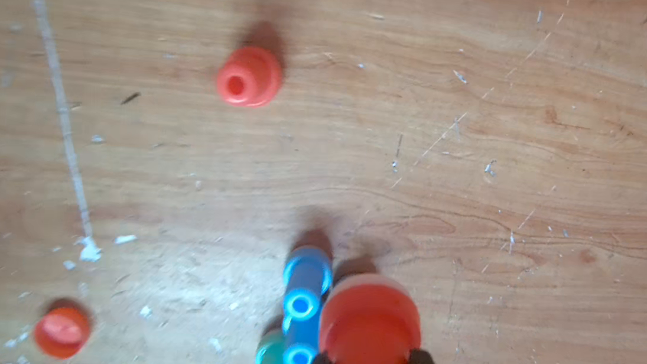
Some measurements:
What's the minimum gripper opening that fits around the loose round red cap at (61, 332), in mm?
31
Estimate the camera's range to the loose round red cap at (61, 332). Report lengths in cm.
22
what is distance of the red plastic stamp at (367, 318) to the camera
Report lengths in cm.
9
